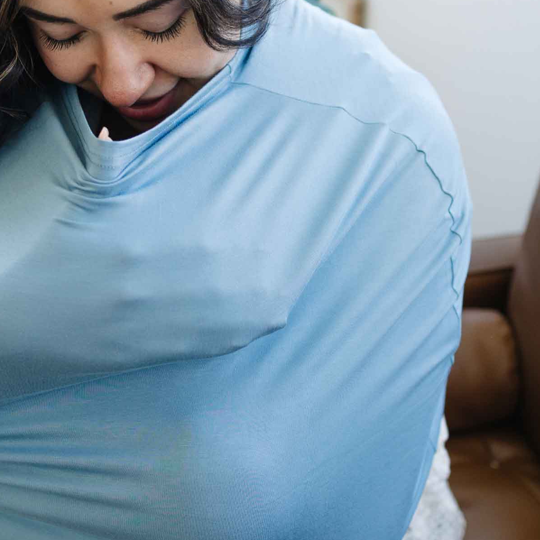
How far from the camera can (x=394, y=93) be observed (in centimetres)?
87

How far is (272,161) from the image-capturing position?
0.81 metres

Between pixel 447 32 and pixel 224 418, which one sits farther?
pixel 447 32

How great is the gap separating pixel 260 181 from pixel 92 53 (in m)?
0.19

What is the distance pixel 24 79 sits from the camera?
0.89m

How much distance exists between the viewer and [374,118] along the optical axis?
33.2 inches

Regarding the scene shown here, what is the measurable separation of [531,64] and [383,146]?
961 millimetres

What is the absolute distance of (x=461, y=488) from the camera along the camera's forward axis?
1.25 meters

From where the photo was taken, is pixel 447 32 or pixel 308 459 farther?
pixel 447 32

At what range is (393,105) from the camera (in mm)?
857

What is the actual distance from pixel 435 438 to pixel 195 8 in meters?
0.51

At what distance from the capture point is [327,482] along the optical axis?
80 cm

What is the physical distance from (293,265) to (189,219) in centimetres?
9

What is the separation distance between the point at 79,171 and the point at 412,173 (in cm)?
29

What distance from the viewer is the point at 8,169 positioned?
87 centimetres

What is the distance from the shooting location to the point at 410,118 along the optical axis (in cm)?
86

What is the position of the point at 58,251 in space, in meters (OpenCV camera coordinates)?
(-0.17, -0.02, 0.76)

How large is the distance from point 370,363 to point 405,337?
5 cm

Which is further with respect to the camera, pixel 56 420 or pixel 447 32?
pixel 447 32

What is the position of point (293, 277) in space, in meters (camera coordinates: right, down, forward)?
(0.02, 0.01, 0.77)

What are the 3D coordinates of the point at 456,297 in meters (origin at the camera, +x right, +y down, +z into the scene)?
(0.18, 0.03, 0.90)
